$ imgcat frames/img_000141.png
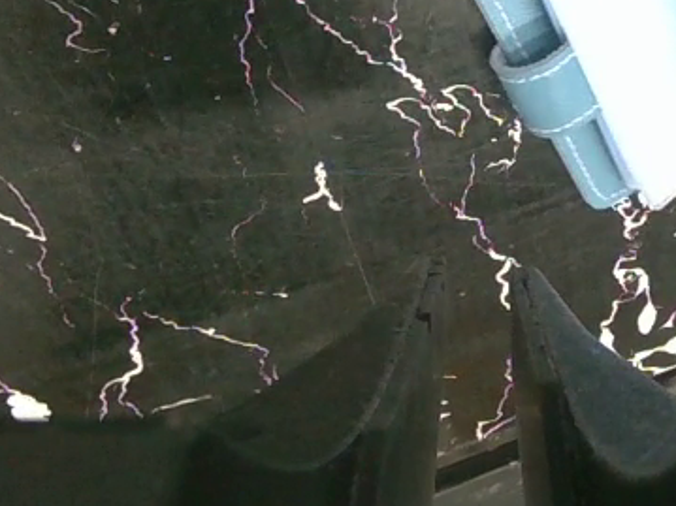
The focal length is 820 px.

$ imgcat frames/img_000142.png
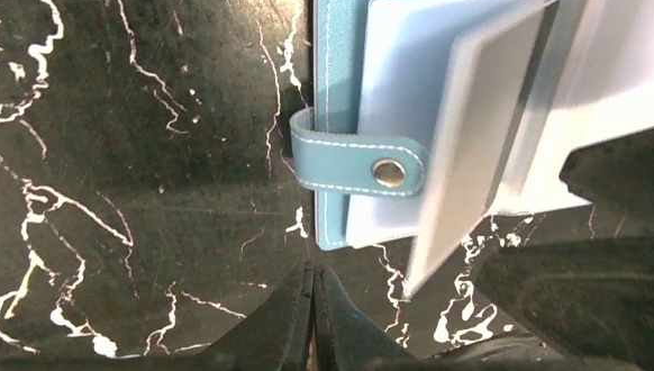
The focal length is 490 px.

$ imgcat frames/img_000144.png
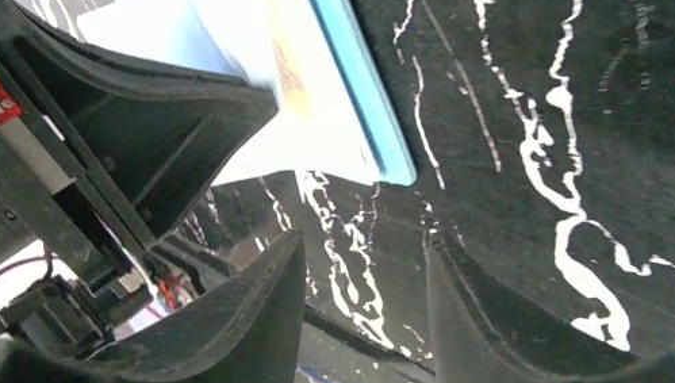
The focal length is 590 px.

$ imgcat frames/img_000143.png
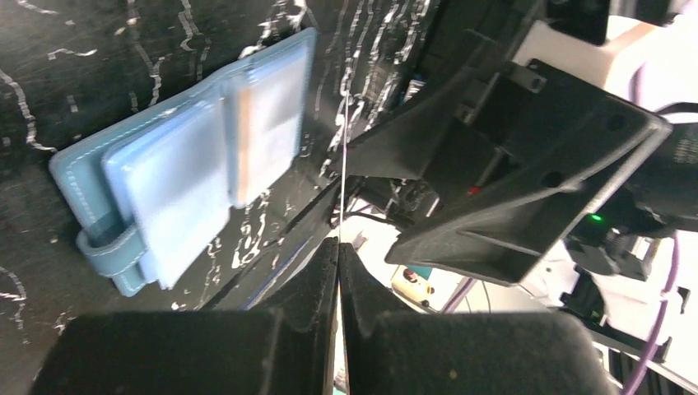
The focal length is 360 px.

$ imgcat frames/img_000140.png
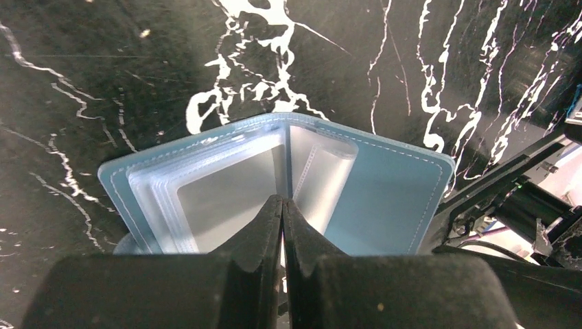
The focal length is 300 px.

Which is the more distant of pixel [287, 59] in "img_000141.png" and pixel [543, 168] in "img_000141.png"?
Pixel [543, 168] in "img_000141.png".
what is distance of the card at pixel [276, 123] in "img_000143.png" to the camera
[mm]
221 mm.
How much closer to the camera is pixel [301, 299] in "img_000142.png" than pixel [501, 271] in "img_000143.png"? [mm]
80 mm.
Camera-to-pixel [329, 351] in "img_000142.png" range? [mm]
81 mm.
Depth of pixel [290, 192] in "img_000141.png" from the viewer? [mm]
198 mm.
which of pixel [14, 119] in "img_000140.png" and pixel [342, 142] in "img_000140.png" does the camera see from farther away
Pixel [342, 142] in "img_000140.png".
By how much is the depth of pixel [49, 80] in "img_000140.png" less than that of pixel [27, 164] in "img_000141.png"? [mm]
87 mm.
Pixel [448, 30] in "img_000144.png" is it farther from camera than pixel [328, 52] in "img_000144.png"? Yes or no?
No.
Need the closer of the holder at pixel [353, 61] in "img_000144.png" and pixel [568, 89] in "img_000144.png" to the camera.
Pixel [568, 89] in "img_000144.png".
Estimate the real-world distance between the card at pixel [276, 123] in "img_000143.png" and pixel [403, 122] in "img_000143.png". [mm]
79 mm.
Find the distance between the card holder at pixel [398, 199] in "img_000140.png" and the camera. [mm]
132 mm.
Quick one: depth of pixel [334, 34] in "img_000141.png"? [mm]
170 mm.
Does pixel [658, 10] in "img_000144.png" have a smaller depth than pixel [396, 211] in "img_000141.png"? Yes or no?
Yes.
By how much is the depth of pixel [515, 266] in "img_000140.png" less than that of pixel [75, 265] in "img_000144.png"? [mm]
68 mm.
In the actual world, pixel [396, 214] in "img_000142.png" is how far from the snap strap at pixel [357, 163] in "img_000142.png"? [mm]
44 mm.
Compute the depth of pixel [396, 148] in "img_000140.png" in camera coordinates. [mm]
123 mm.
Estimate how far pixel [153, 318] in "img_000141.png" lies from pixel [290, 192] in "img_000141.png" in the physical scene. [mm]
51 mm.
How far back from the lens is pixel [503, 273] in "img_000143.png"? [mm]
190 mm.
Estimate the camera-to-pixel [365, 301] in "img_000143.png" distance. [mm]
80 mm.
